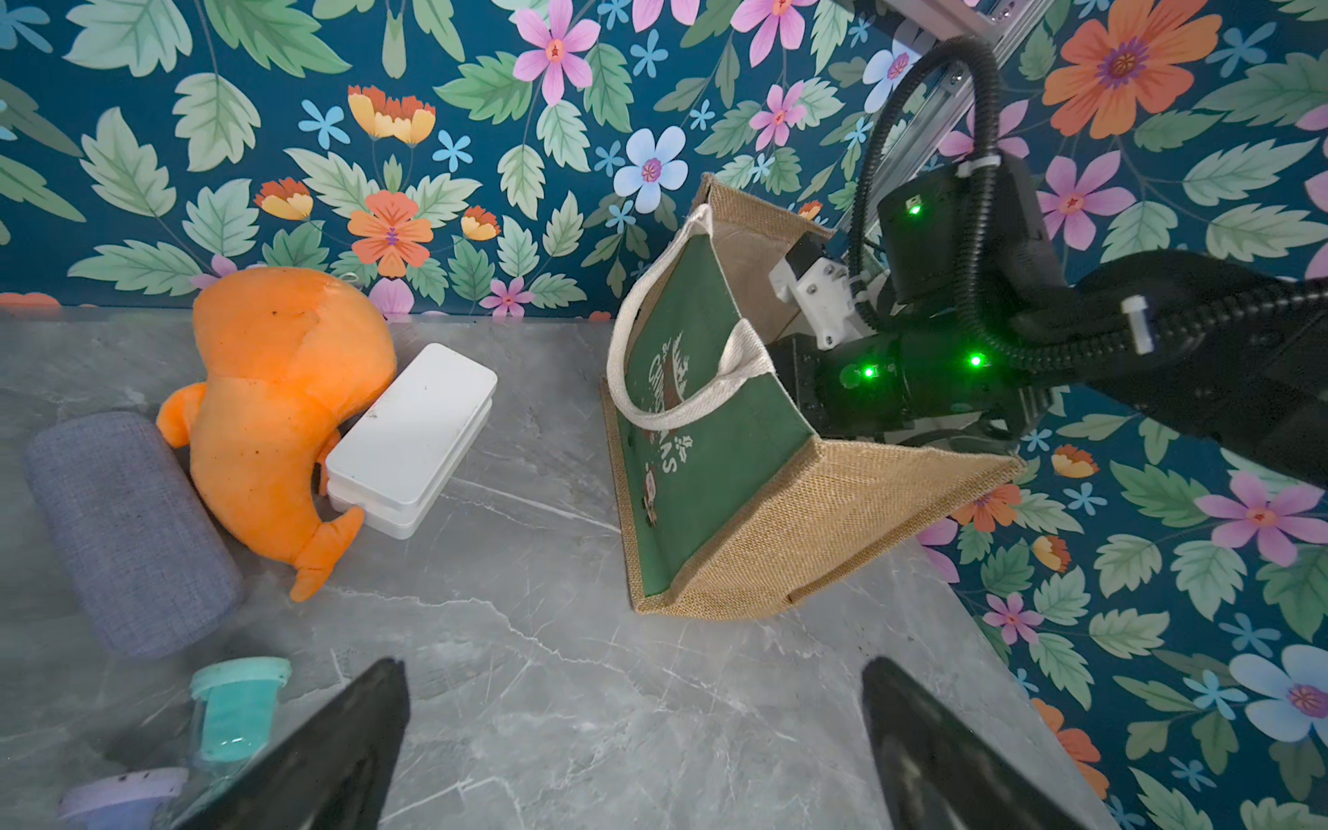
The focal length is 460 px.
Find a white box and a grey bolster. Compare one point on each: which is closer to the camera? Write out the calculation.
White box: at (413, 438), depth: about 34.5 cm
Grey bolster: at (130, 531), depth: about 26.0 cm
Compare the depths: 26.0 < 34.5
Answer: grey bolster
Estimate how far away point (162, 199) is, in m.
0.342
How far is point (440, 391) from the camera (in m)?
0.375
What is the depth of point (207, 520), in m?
0.284
